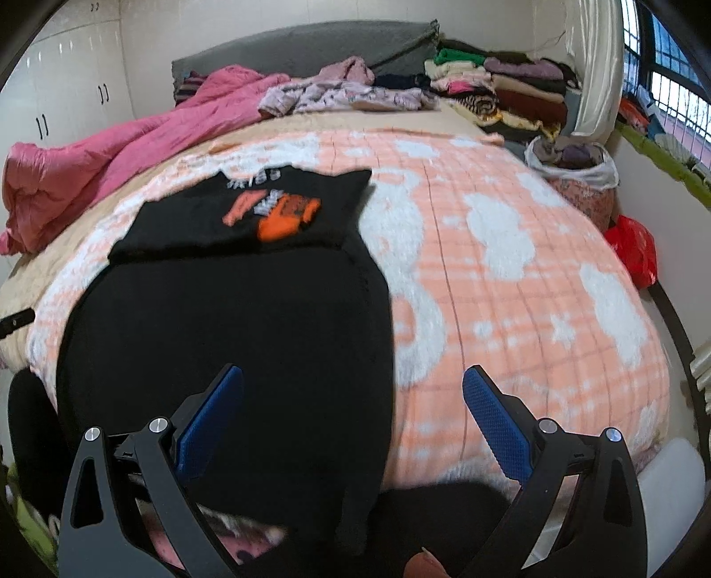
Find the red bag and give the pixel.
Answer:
(633, 249)

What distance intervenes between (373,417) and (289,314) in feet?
0.346

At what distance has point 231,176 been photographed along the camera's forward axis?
44.7cm

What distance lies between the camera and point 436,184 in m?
0.384

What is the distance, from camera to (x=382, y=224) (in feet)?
0.997

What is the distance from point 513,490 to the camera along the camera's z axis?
14.0 cm

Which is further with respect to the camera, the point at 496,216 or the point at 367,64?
the point at 367,64

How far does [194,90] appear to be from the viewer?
1.342m

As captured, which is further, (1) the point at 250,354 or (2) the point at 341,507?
(1) the point at 250,354

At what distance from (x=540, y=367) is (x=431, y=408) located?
0.101 meters

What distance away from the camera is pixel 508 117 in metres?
1.158

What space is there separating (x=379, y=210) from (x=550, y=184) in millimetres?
1272

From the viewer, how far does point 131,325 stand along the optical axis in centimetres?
21.5

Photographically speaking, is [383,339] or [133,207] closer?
[383,339]

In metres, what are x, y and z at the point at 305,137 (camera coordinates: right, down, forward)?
(-0.124, -0.395, 0.606)

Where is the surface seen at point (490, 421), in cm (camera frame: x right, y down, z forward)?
(4.8, 4.6, 8.0)

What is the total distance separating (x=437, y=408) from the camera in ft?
0.580

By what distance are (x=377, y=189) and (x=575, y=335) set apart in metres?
0.315
